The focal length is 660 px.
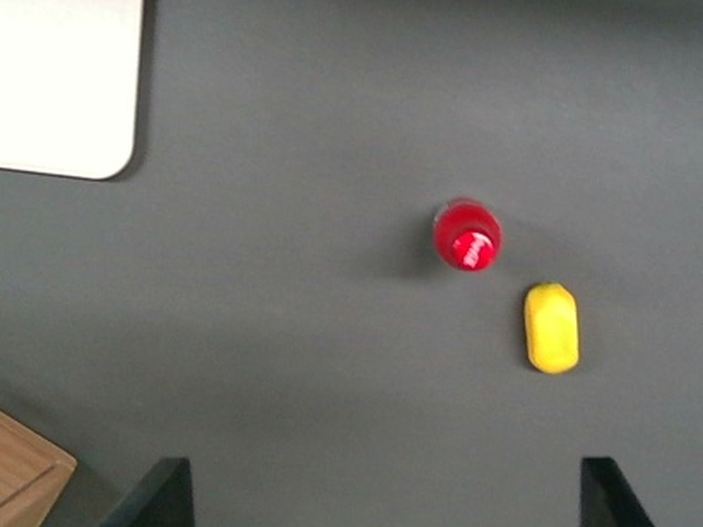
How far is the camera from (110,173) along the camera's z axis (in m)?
0.626

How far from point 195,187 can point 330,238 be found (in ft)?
0.436

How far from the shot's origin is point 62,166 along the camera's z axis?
63.2 centimetres

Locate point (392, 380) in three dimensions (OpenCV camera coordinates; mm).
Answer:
(40, 111, 629)

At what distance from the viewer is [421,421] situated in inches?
24.86

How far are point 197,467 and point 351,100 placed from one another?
1.255ft

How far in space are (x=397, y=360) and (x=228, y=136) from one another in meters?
0.260

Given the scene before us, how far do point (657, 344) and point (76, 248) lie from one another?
21.80 inches

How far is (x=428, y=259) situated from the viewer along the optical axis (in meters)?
0.609

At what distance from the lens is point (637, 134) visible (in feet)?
1.878

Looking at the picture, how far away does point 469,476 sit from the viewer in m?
0.634

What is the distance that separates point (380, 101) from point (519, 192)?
151 millimetres

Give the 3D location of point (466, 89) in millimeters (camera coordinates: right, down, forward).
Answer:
(104, -157, 584)

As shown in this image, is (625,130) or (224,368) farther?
(224,368)

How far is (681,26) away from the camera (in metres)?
0.555

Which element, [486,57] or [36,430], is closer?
[486,57]

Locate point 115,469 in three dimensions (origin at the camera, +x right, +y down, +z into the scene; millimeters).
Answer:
(-228, 201, 672)

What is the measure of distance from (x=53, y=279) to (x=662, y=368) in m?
0.581

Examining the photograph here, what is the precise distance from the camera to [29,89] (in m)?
0.626

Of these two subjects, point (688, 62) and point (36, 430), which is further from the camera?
point (36, 430)

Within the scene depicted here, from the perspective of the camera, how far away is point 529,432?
62.2cm
